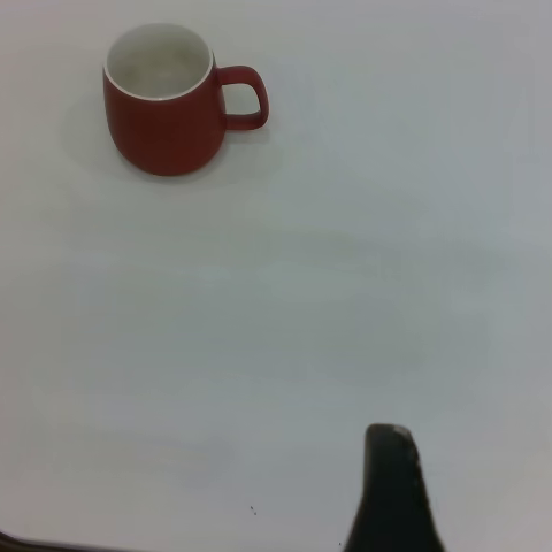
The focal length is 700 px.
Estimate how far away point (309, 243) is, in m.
0.552
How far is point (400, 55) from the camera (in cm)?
65.2
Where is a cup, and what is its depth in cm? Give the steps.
Position in the image: (163, 101)
Opposite edges: (132, 30), (216, 153)
Span in the image = sqrt((216 - 132)**2 + (153 - 30)**2) = 149 px
Physical span ~ 11.2 cm
Distance = focal length * physical span / span in the image = 700 * 11.2 / 149 = 52.6 cm
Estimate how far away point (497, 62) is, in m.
0.651
